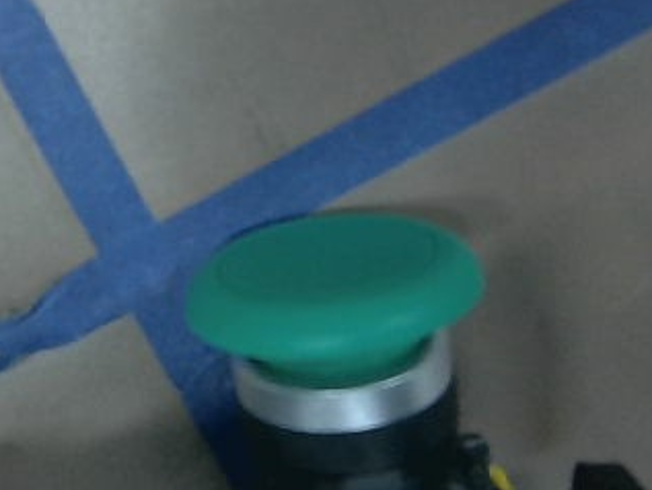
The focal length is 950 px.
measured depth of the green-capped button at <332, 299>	12.3 cm
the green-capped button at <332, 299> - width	3.9 cm
